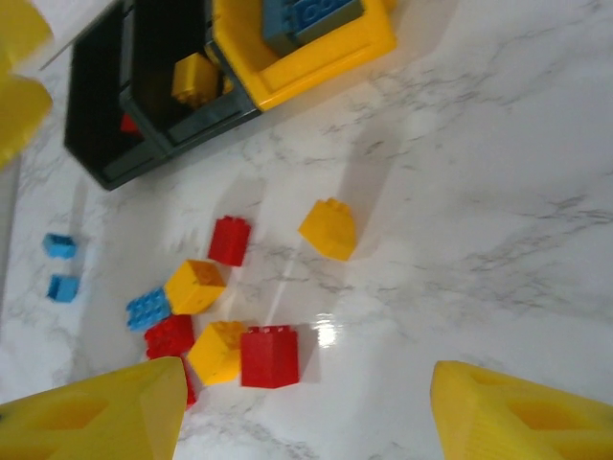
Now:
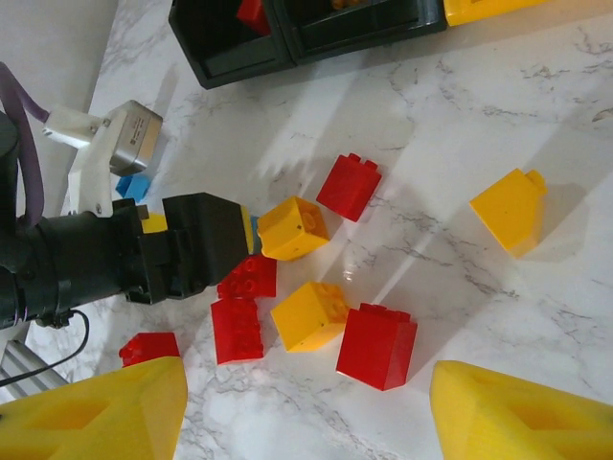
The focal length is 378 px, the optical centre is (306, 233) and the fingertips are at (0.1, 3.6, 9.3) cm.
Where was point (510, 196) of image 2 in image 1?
[319, 220]
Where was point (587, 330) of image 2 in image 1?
[396, 297]
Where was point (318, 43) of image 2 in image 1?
[181, 140]
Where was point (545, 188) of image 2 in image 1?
[345, 208]
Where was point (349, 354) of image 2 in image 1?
[246, 369]
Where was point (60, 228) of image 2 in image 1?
out of view
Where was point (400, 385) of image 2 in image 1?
[294, 383]
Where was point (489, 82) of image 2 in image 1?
[304, 142]
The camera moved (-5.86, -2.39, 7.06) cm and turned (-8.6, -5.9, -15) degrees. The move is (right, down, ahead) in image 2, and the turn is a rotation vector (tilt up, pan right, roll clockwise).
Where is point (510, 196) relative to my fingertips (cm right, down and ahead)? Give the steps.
In image 1: (319, 220)
Lens distortion: small
With the camera's turn undone = (319, 220) rotated by (8.6, 5.9, 15) degrees = (369, 172)
Parallax in x = 369 - 510 = -141 px
Pixels from centre = 369 - 306 = 63 px
Depth = (focal length * move right - pixels from centre * move ahead) / parallax = (378 * (-5.86) - 63 * 7.06) / (-141) = (-2215.08 - 444.78) / (-141) = -2659.86 / (-141) = 18.9 cm
Right of the camera = (x - centre x) * depth / focal length = (510 - 306) * 18.9 / 378 = 10.2 cm
Down from the camera = (y - centre y) * depth / focal length = (196 - 233) * 18.9 / 378 = -1.8 cm
Offset = (right, down, depth) - fingertips = (10.2, -1.8, 18.9) - (0.1, 3.6, 9.3) = (10.1, -5.4, 9.6) cm
Between the fingers? no
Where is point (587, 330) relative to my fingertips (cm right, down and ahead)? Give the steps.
In image 1: (396, 297)
Lens distortion: small
With the camera's turn undone = (396, 297) rotated by (8.6, 5.9, 15) degrees = (423, 268)
Parallax in x = 423 - 587 = -164 px
Pixels from centre = 423 - 306 = 117 px
Depth = (focal length * move right - pixels from centre * move ahead) / parallax = (378 * (-5.86) - 117 * 7.06) / (-164) = (-2215.08 - 826.02) / (-164) = -3041.1 / (-164) = 18.5 cm
Right of the camera ≈ 13.9 cm
Down from the camera ≈ 4.8 cm
Offset = (right, down, depth) - fingertips = (13.9, 4.8, 18.5) - (0.1, 3.6, 9.3) = (13.8, 1.2, 9.2) cm
Between the fingers? no
